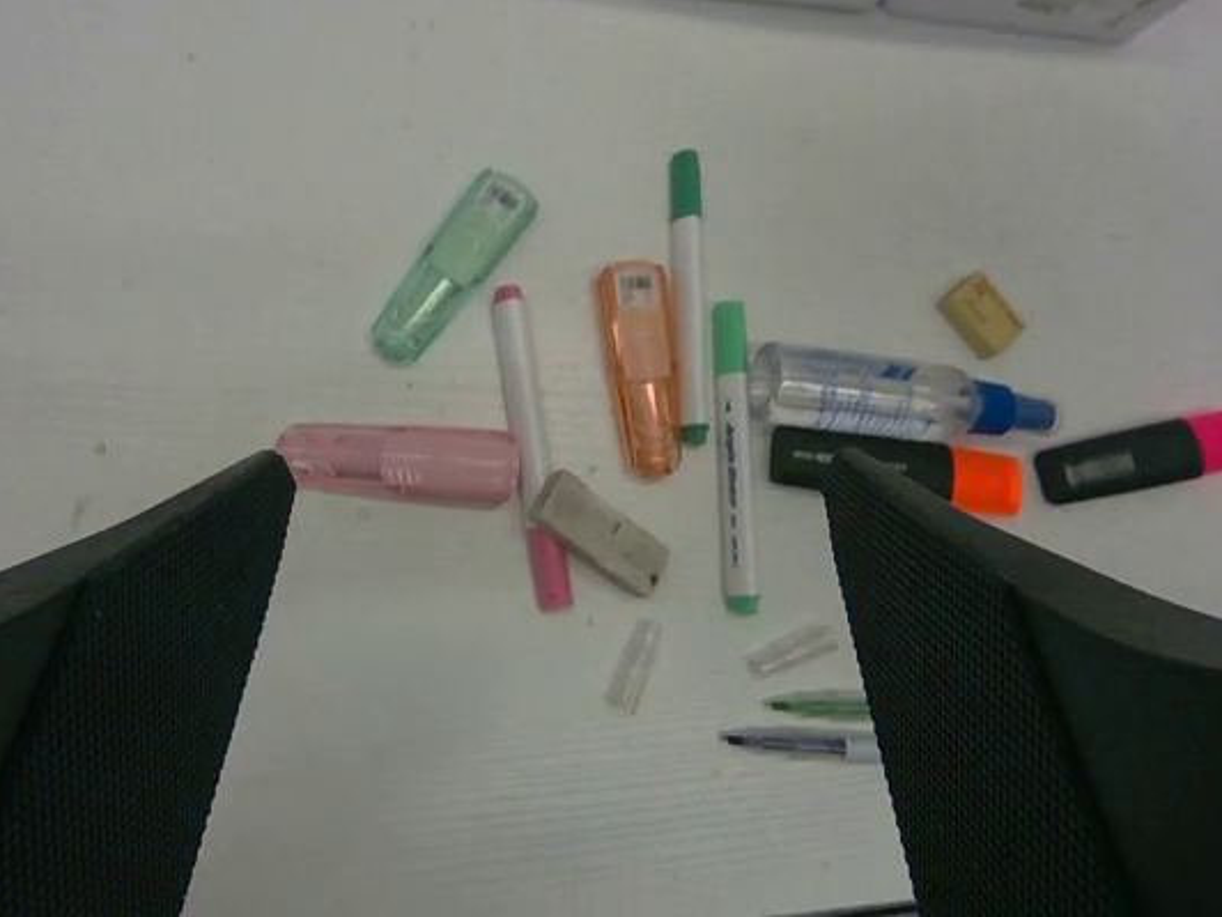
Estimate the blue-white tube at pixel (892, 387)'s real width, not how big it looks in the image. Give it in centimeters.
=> 3.1cm
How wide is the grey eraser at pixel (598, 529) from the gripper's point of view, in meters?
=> 0.021m
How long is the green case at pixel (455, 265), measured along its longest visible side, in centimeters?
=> 8.5cm
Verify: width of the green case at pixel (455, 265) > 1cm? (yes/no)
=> yes
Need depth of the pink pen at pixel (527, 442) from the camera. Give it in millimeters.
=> 332mm
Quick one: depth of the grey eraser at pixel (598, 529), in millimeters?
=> 319mm
